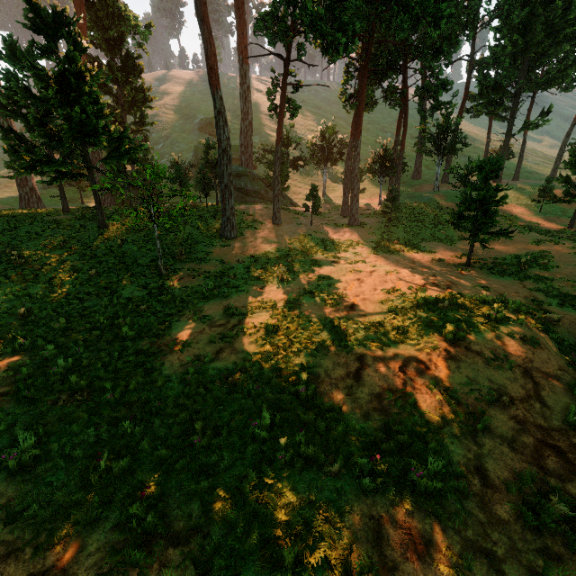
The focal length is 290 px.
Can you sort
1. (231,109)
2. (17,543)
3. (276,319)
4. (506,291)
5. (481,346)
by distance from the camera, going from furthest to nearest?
(231,109) > (506,291) > (276,319) > (481,346) > (17,543)

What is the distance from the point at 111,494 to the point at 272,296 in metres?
8.98

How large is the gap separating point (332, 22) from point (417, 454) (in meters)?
25.7

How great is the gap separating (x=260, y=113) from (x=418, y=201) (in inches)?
1719

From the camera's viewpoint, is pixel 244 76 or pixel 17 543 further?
pixel 244 76

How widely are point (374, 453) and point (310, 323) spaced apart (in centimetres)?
524

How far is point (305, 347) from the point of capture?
8.75 metres

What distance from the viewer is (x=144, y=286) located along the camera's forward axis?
13555 millimetres

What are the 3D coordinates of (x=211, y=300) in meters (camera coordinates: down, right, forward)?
(0.55, -3.45, 13.08)

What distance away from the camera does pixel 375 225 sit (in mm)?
27812

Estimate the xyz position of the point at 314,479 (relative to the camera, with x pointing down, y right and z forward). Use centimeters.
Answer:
(336, 47, 506)

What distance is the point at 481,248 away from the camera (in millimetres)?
22359

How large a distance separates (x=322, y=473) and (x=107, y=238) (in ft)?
58.8

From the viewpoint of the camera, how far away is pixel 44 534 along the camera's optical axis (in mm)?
4410

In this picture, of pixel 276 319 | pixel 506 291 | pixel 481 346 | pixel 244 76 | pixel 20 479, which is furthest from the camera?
pixel 244 76

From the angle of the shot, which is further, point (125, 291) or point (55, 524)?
point (125, 291)

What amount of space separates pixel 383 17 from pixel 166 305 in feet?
84.7

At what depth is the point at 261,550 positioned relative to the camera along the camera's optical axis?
4145mm

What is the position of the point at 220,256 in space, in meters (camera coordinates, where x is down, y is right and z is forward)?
(-1.89, -4.13, 17.52)

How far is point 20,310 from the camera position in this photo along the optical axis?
11289 millimetres

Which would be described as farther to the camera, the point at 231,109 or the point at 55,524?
the point at 231,109

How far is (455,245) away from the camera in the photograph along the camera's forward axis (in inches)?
944

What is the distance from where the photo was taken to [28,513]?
182 inches
